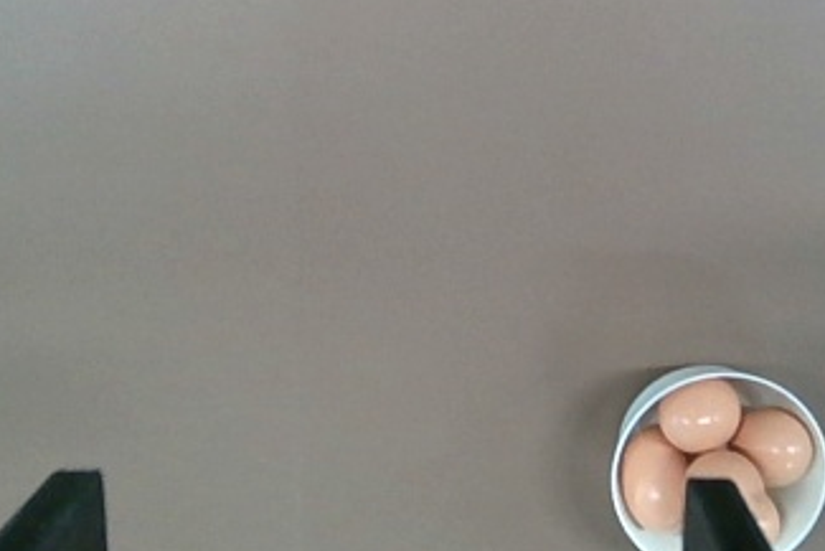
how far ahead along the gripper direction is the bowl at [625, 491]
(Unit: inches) roughly 13.7 inches
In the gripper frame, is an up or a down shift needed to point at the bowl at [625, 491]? down
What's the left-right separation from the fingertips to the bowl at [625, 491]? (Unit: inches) right 3.9 inches
